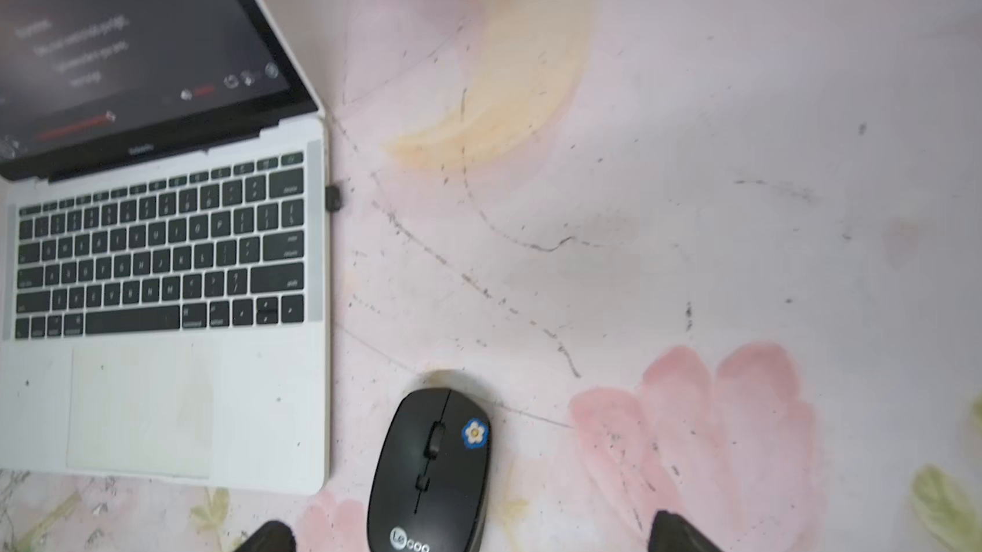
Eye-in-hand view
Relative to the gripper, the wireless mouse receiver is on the left.
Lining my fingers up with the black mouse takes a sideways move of two centimetres left.
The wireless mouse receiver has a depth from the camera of twenty-four centimetres.
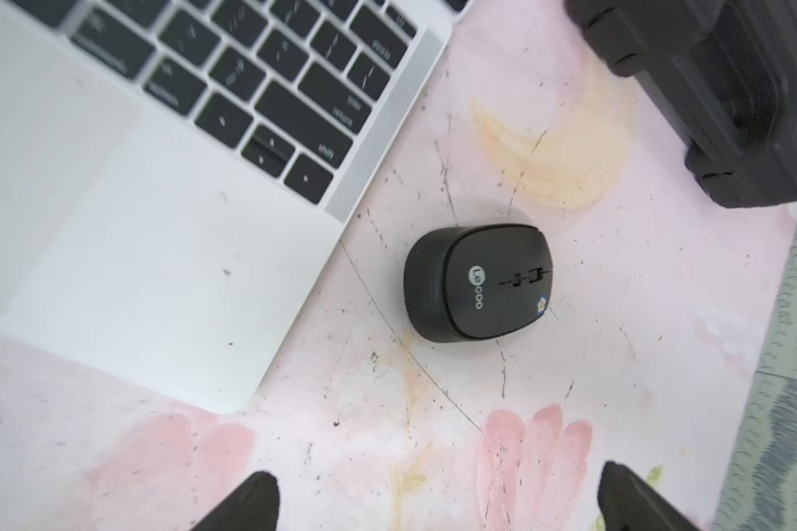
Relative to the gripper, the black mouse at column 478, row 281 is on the right.
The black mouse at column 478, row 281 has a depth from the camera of eighteen centimetres.
